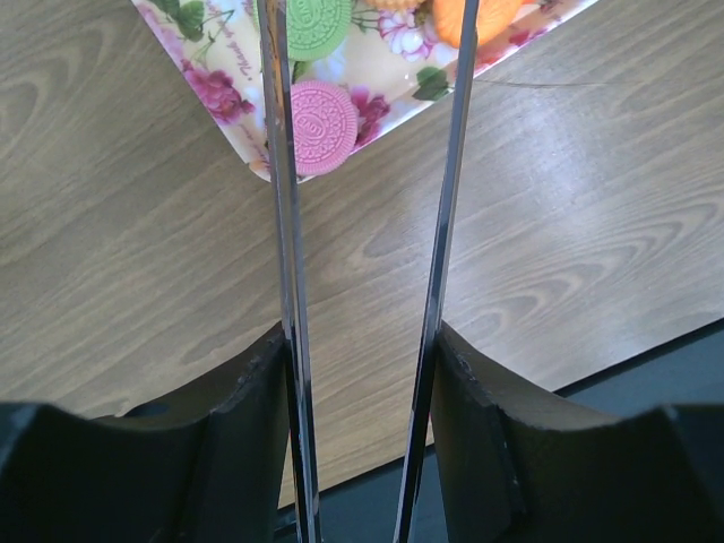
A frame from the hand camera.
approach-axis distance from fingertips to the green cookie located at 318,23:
13.4cm
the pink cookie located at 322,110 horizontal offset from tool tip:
1.8cm left
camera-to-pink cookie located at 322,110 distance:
20.8cm
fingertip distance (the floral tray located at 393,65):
13.6cm
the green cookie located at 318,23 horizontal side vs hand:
left
